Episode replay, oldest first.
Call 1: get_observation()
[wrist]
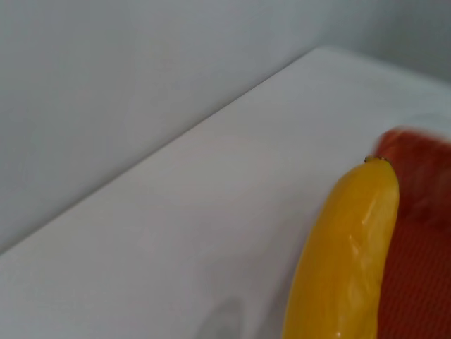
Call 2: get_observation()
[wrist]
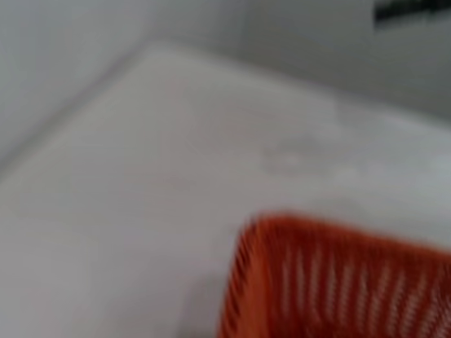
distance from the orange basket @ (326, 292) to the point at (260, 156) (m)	0.262
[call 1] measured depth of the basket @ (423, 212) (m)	0.517
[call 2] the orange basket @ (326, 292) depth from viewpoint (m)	0.427
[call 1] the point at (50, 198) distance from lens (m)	0.471
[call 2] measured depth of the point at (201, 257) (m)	0.496
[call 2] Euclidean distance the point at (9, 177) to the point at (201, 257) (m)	0.227
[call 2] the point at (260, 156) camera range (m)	0.654
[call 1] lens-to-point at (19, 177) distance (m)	0.423
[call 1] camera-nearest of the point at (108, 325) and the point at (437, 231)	point at (108, 325)
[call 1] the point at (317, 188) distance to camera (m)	0.553
